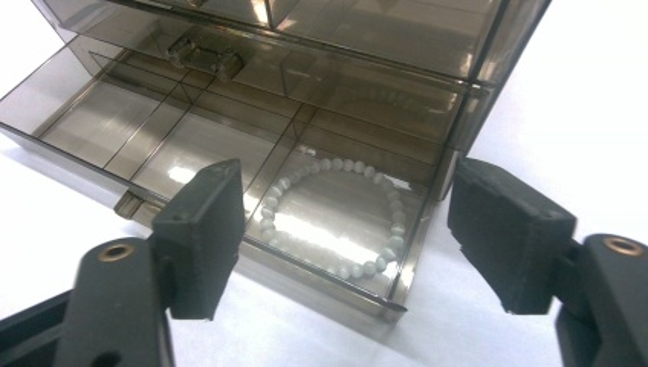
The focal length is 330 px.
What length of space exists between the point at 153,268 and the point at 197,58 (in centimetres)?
11.0

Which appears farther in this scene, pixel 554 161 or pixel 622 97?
pixel 622 97

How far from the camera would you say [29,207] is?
6.74 inches

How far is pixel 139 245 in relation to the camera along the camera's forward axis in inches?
2.60

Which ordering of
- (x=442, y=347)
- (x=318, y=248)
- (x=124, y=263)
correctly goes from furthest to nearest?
(x=318, y=248), (x=442, y=347), (x=124, y=263)

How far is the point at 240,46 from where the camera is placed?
0.14 meters

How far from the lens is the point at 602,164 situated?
0.560ft

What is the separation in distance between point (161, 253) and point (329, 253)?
91 mm

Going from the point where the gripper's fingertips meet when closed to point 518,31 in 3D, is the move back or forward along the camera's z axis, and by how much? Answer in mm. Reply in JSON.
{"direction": "back", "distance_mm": 28}

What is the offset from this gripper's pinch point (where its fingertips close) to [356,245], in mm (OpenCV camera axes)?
(6, 22, 40)

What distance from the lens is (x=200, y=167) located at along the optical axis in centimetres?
17.9

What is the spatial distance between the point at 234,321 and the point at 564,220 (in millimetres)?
122

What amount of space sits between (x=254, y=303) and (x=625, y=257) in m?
0.12

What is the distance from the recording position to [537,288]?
2.81 inches

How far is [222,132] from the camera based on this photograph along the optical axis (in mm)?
190

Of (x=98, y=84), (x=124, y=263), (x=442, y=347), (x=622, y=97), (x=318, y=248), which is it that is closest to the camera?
(x=124, y=263)

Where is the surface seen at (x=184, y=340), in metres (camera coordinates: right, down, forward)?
(-0.057, 0.064, 0.135)

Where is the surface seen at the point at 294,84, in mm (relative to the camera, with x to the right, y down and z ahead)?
(-12, -42, 141)

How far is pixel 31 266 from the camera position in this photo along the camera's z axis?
6.04 inches

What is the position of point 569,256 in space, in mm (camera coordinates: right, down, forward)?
(51, 15, 69)

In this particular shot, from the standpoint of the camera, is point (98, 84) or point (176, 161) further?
point (98, 84)

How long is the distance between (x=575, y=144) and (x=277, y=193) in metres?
0.16

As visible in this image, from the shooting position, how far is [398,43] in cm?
10.5

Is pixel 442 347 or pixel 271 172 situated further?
pixel 271 172

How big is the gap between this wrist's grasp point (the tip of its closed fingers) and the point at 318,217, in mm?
50

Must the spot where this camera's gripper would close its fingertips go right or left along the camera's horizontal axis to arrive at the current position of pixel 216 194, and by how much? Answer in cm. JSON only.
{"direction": "left", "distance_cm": 3.4}

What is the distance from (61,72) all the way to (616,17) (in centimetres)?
36.8
